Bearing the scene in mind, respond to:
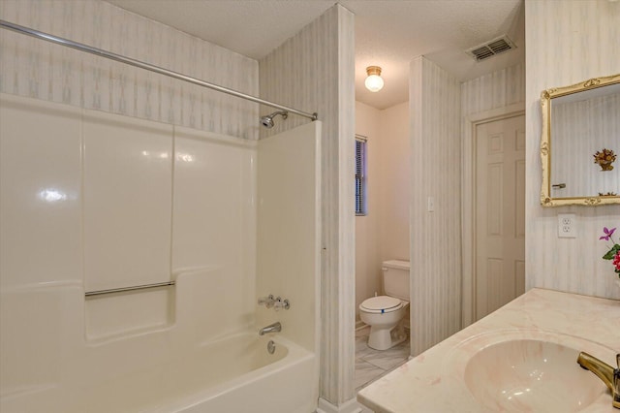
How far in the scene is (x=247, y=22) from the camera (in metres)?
2.02

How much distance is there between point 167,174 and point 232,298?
0.95 meters

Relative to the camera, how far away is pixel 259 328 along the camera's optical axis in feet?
7.59

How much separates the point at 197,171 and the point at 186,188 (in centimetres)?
14

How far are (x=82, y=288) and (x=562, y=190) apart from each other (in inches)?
97.1

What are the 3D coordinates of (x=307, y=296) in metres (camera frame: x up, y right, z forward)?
(-0.54, -0.01, 1.95)

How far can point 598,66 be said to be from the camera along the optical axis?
146cm

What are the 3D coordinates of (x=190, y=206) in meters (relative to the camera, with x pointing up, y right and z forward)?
(0.00, -0.78, 2.10)

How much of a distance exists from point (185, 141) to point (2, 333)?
4.34ft

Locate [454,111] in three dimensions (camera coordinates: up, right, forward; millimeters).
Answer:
(850, 1290, 2850)

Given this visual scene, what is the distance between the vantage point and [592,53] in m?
1.47

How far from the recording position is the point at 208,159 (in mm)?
2186

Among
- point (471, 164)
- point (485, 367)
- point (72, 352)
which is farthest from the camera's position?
point (471, 164)

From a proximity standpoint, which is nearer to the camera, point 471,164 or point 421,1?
point 421,1

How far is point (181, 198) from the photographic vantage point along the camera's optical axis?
2.06 metres

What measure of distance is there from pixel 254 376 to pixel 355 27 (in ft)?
7.05

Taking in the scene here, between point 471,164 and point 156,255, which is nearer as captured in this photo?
point 156,255

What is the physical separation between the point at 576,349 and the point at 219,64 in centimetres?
246

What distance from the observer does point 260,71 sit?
2508 mm

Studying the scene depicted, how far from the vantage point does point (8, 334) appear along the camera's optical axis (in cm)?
148

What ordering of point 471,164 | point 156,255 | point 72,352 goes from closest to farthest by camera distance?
1. point 72,352
2. point 156,255
3. point 471,164

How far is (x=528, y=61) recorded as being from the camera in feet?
5.44

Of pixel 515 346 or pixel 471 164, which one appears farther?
pixel 471 164
